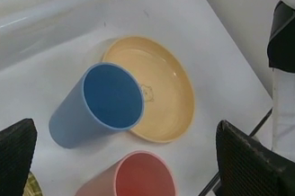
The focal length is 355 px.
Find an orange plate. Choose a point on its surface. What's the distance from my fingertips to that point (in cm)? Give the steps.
Where the fingertips would meet: at (123, 124), depth ≈ 14.9 cm
Orange plate: at (165, 92), depth ≈ 65.6 cm
Ahead = object depth − fingertip depth = 65.6 − 14.9 = 50.7 cm
Right of the fingertips ≈ 5.7 cm
Down from the fingertips ≈ -0.4 cm
Total distance = √(ahead² + right² + down²) = √(50.7² + 5.7² + (-0.4)²) = 51.0 cm
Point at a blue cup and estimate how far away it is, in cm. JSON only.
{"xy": [97, 103], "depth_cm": 48.4}
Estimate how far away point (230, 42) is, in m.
0.870
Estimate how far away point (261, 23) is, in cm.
84.8
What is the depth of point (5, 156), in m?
0.114
